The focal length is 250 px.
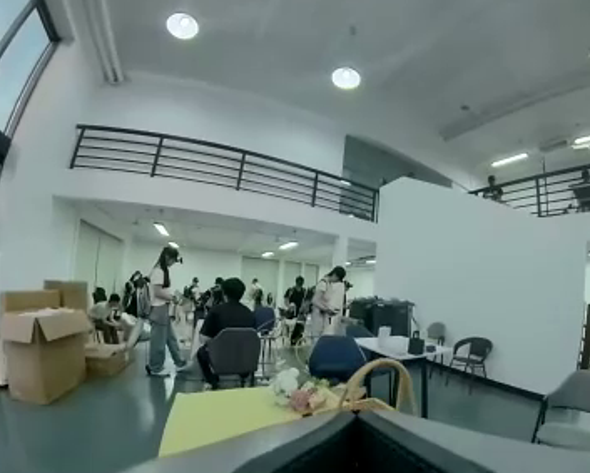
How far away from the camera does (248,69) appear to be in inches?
183.00

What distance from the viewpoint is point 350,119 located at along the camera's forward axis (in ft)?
18.503

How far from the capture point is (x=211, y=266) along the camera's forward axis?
690.8 cm

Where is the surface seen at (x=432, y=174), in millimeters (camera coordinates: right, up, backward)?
(3823, 1929, -6658)

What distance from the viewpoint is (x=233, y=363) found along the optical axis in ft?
6.303

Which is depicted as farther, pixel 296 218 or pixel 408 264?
pixel 296 218

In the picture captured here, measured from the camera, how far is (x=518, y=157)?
5745mm

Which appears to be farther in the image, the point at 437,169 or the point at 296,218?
the point at 437,169

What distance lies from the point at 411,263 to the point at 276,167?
312.6 cm

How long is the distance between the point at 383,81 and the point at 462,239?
3.971 metres

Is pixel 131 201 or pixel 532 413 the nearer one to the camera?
pixel 532 413

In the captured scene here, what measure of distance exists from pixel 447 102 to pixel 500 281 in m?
4.747

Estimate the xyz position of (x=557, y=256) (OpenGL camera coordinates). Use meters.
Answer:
(3.057, -0.067, -2.028)

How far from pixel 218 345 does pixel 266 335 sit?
5.018ft

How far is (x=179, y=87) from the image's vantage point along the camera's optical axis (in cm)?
456.9

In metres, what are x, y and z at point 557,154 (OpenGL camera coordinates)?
(7.271, 2.897, -4.989)

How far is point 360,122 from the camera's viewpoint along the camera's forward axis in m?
5.707

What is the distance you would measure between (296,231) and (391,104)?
386.2 centimetres

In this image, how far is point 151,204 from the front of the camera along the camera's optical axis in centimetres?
404.3

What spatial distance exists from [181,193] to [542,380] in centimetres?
585.7

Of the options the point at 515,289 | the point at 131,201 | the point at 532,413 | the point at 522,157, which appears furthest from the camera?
the point at 522,157

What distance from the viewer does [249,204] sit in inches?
180.24

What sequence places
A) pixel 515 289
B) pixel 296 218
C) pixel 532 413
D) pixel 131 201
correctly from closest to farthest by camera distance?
pixel 532 413 < pixel 515 289 < pixel 131 201 < pixel 296 218
